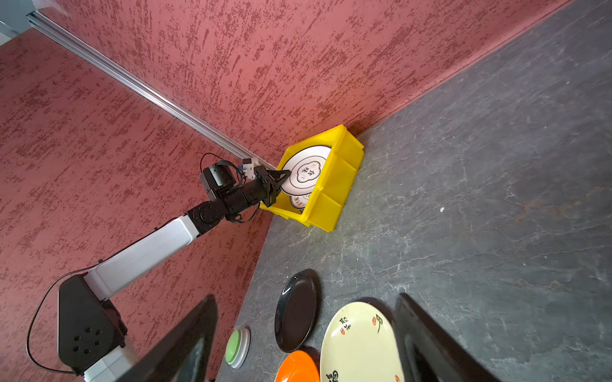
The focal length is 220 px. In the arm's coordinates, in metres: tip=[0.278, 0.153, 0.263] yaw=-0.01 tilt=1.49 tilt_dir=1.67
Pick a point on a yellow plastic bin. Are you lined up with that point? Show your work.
Yellow plastic bin: pixel (331, 198)
Going straight down, the gripper lands: below the picture
Gap right in the picture ~ -0.122 m
Gap up in the picture ~ 0.348 m
Picture right, in the arm's axes = (cos(yaw), sin(yaw)) = (cos(-0.01), sin(-0.01)) = (1.000, -0.010)
Picture up, in the arm's axes = (-sin(yaw), cos(yaw)) = (0.010, 1.000)
Move = gap right * picture right + gap up * picture up = -0.122 * (1.000, -0.010) + 0.348 * (0.010, 1.000) = (-0.119, 0.349) m
Target = tip + move = (0.278, 0.153) + (-0.119, 0.349) = (0.159, 0.502) m
Length of the move = sqrt((-0.119)**2 + 0.349**2) = 0.369 m
Lined up (within 0.02 m)? 0.369 >= 0.02, so no
